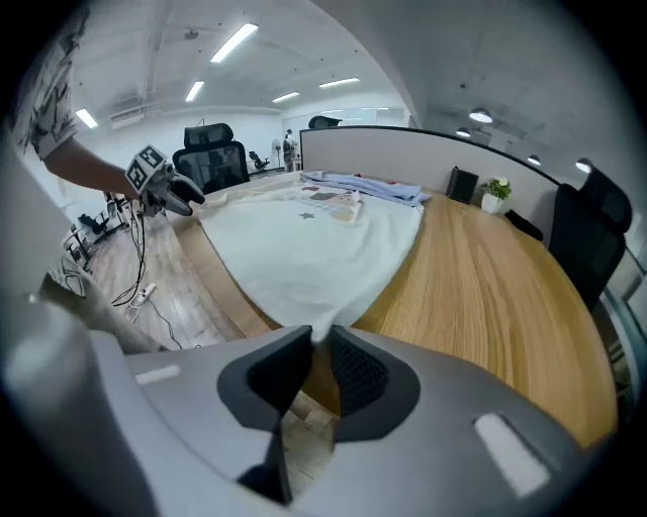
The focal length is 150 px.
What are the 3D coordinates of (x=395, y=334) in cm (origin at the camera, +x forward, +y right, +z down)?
(10.9, 5.9, 6.7)

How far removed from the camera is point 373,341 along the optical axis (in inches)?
3.01

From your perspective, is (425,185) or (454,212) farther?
(425,185)

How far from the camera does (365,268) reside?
0.168 meters

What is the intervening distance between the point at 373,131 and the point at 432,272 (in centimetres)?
73.9

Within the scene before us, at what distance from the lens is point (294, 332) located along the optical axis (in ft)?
0.295

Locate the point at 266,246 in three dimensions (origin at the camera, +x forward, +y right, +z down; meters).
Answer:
(0.203, -0.079, -0.007)

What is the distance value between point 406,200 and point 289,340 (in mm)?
421

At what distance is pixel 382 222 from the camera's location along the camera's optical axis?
264 millimetres

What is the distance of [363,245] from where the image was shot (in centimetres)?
20.4

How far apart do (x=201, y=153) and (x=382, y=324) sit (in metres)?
1.287

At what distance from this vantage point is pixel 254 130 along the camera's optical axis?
4628mm

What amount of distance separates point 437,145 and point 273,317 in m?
0.802

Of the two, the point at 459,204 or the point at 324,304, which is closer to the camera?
the point at 324,304

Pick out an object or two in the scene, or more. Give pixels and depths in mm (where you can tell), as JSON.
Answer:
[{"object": "shirt", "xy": [313, 242], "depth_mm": 211}, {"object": "small plant", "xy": [494, 193]}]

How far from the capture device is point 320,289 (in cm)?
14.4

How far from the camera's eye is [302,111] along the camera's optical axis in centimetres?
463.6

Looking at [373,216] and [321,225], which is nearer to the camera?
[321,225]
